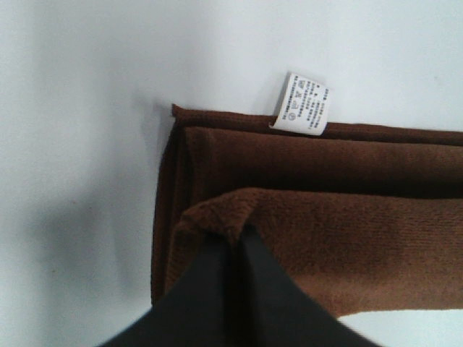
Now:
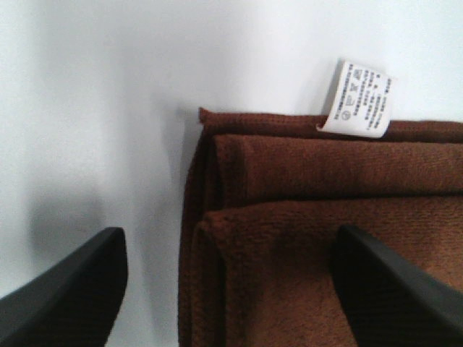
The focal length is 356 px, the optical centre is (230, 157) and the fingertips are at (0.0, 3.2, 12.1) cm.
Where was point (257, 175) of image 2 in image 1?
[220, 159]
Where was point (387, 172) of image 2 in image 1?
[324, 160]
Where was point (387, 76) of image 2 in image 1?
[325, 87]
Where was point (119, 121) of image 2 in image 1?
[105, 113]
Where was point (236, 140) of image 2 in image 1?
[202, 131]
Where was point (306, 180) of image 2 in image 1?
[259, 164]
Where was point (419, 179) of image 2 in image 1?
[351, 167]
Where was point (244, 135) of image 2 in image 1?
[208, 128]
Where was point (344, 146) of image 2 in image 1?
[290, 140]
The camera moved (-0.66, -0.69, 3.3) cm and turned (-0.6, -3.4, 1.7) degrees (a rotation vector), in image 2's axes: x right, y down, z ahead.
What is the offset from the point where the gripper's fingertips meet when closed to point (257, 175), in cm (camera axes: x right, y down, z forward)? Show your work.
Match in image 1: (220, 159)
Lens distortion: small
With the camera's turn undone = (220, 159) rotated by (0.6, 3.4, -1.7) degrees = (241, 155)
Disparity in y = 155 - 175 = -20 px
Pixels from centre = 155 - 157 = -2 px
Depth = (focal length * move down - pixels from centre * move ahead) / disparity = (356 * (-0.69) - (-2) * 3.3) / (-20) = (-245.64 - (-6.6)) / (-20) = -239.04 / (-20) = 12.0 cm
Right of the camera = (x - centre x) * depth / focal length = (257 - 230) * 12.0 / 356 = 0.9 cm
Down from the camera = (y - centre y) * depth / focal length = (175 - 157) * 12.0 / 356 = 0.6 cm
From the fingertips = (right, down, depth) - fingertips = (0.9, 0.6, 12.0) - (0.0, 3.2, 12.1) = (0.9, -2.6, -0.1) cm
Between the fingers? no
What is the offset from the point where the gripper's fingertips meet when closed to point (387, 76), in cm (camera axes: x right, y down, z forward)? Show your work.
Match in image 1: (325, 87)
Lens distortion: small
With the camera's turn undone = (325, 87) rotated by (0.6, 3.4, -1.7) degrees = (346, 79)
Disparity in x = 346 - 387 = -41 px
Pixels from centre = 346 - 230 = 116 px
Depth = (focal length * move right - pixels from centre * move ahead) / disparity = (356 * (-0.66) - 116 * 3.3) / (-41) = (-234.96 - 382.8) / (-41) = -617.76 / (-41) = 15.1 cm
Right of the camera = (x - centre x) * depth / focal length = (387 - 230) * 15.1 / 356 = 6.7 cm
Down from the camera = (y - centre y) * depth / focal length = (76 - 157) * 15.1 / 356 = -3.4 cm
From the fingertips = (right, down, depth) - fingertips = (6.7, -3.4, 15.1) - (0.0, 3.2, 12.1) = (6.7, -6.6, 3.0) cm
Between the fingers? no
